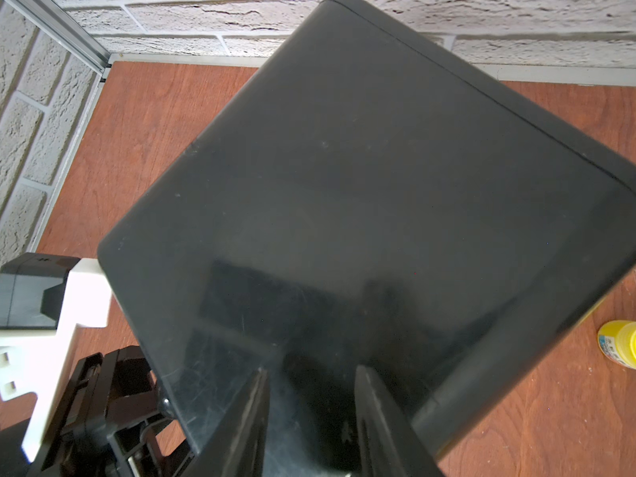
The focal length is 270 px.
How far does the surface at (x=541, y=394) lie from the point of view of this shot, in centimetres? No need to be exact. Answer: 23
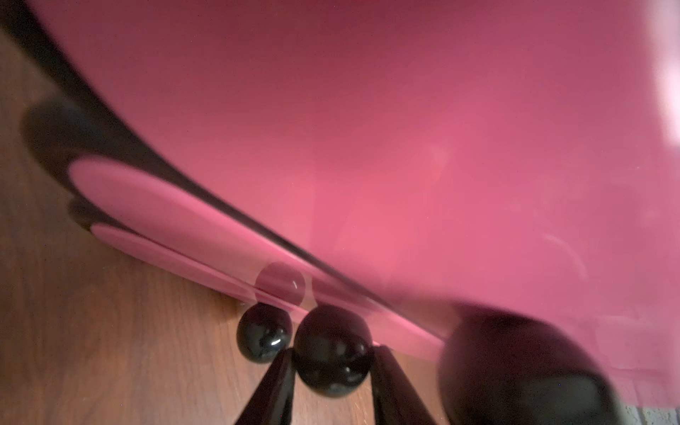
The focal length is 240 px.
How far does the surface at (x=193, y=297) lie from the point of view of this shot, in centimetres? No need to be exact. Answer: 14
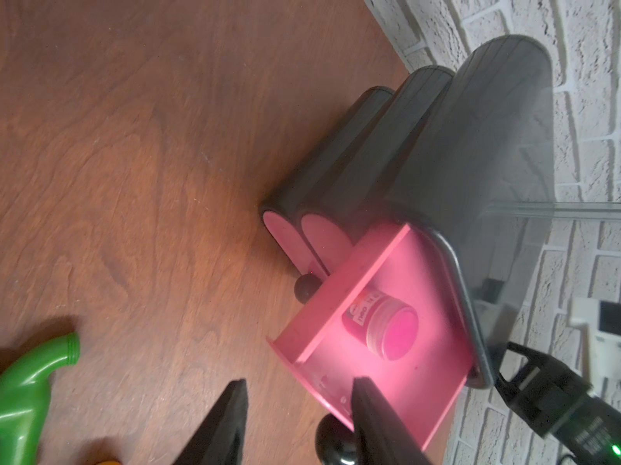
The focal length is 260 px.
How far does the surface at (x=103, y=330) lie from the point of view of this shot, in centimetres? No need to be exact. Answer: 19
